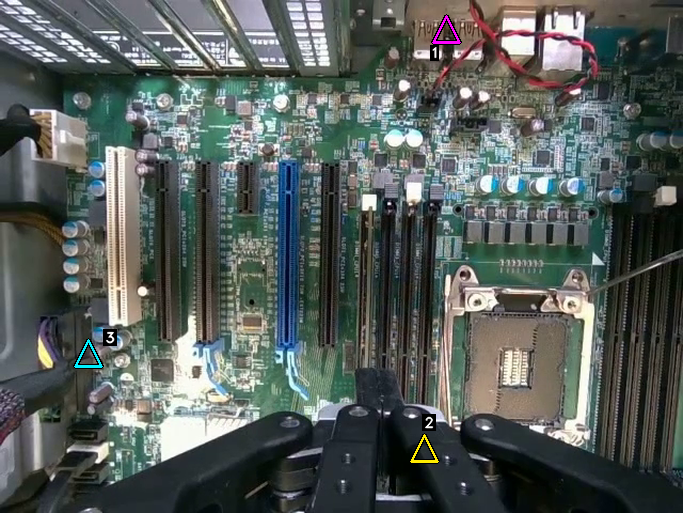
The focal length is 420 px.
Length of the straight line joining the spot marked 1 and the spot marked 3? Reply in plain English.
The segment joining the spot marked 1 and the spot marked 3 has a length of 232mm.
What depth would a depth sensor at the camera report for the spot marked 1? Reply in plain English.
The range from the camera to the spot marked 1 is 186mm.
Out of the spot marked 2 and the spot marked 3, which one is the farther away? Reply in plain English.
Measured from the camera, the farther of the spot marked 2 and the spot marked 3 is the spot marked 3.
